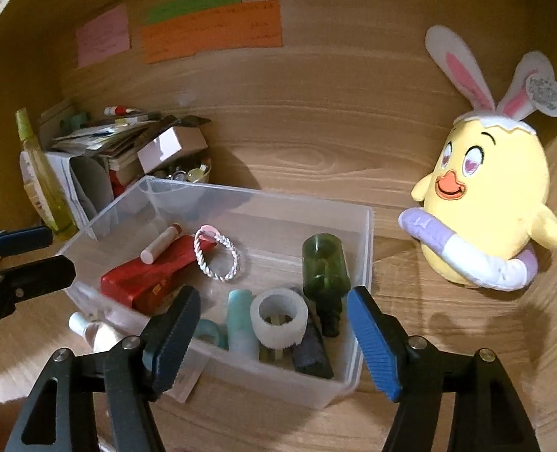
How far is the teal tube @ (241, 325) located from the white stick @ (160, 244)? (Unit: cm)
12.7 cm.

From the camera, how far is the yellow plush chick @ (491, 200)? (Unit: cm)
16.0 cm.

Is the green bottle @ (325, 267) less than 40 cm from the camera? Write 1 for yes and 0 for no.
1

